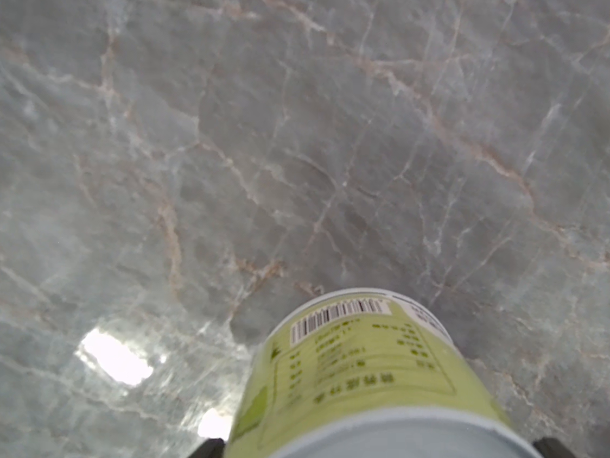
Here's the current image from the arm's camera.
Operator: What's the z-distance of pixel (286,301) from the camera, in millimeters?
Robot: around 120 mm
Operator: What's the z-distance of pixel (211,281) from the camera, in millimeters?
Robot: around 119 mm
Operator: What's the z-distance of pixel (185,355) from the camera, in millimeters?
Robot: around 123 mm
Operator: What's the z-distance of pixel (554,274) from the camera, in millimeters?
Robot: around 116 mm
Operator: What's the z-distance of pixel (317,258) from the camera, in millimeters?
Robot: around 117 mm
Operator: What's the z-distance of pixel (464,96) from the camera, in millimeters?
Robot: around 108 mm
